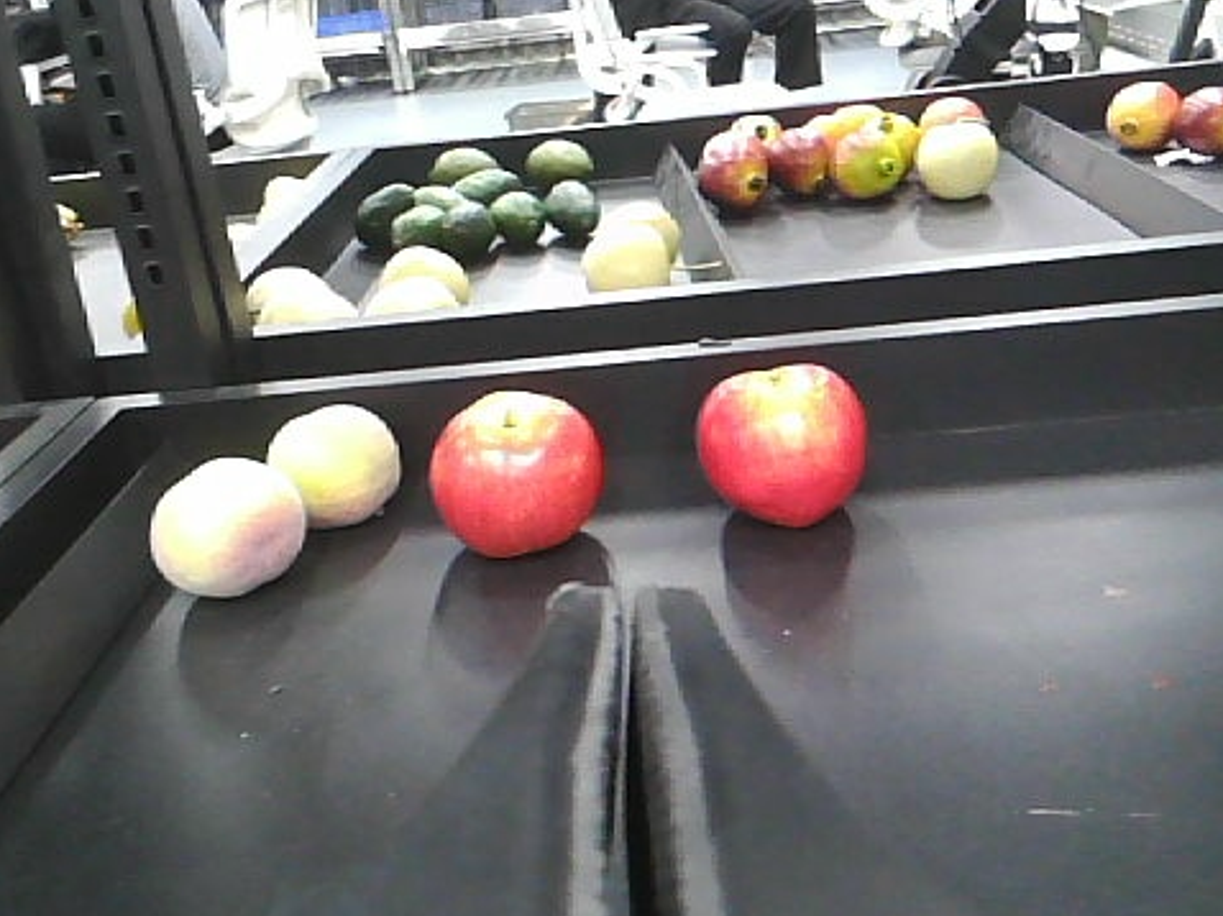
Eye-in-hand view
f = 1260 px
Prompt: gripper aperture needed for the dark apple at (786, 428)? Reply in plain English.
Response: Edge to edge, the dark apple at (786, 428) spans 3.7 in.

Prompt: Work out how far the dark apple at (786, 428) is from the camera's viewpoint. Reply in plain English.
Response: The dark apple at (786, 428) sits 27.2 in from the camera.

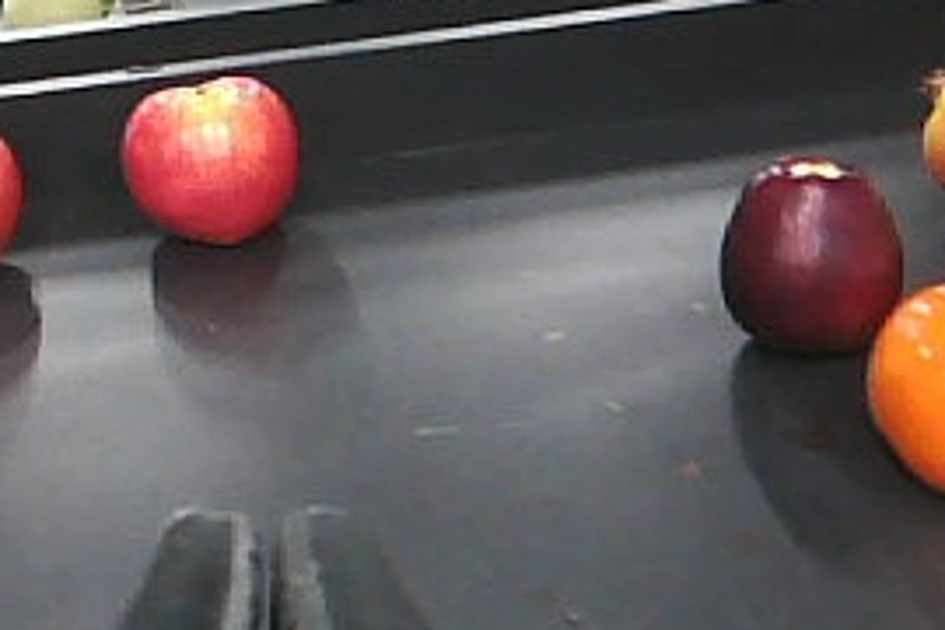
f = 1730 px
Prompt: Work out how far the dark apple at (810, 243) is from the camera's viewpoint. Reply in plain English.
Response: The dark apple at (810, 243) sits 27.9 in from the camera.

